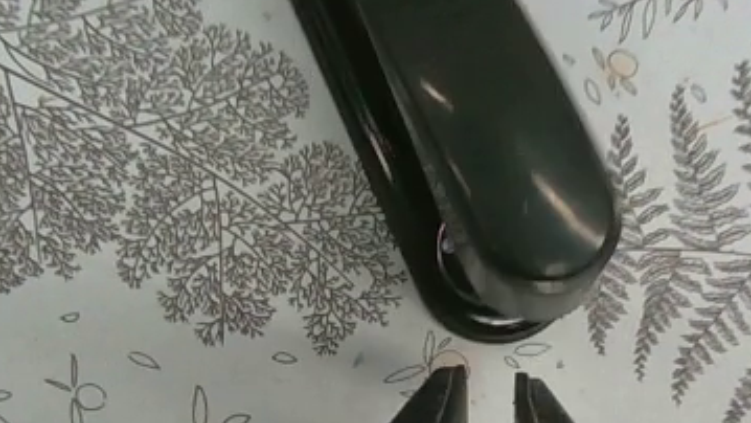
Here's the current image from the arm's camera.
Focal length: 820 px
| the stapler at pixel column 486, row 172 depth value (centimeters) | 14 |
